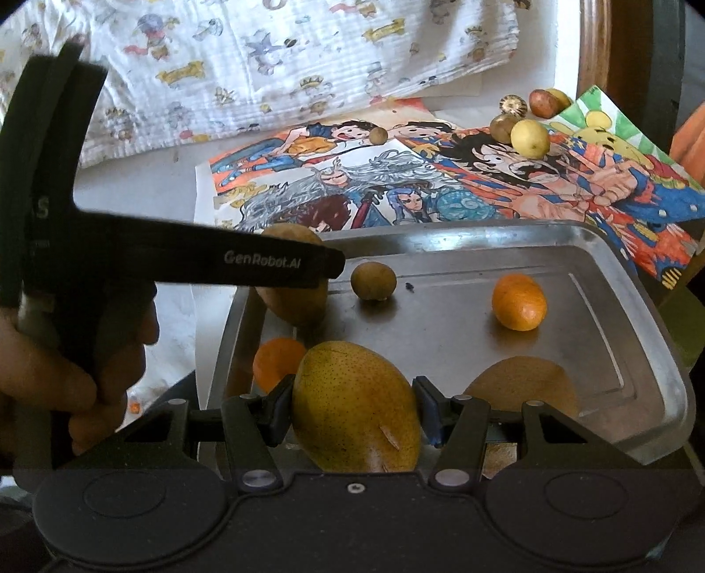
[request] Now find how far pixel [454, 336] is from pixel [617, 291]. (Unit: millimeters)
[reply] That's roughly 140 millimeters.
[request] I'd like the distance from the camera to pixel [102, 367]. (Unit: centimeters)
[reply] About 10.1 centimeters.
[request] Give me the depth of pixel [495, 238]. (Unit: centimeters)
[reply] I'd estimate 24.1 centimeters.
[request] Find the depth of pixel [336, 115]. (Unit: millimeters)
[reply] I'd say 472 millimeters.
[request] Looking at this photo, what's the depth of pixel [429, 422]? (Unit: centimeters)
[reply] Approximately 10.3 centimeters.
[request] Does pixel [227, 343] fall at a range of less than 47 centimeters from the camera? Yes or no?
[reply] Yes
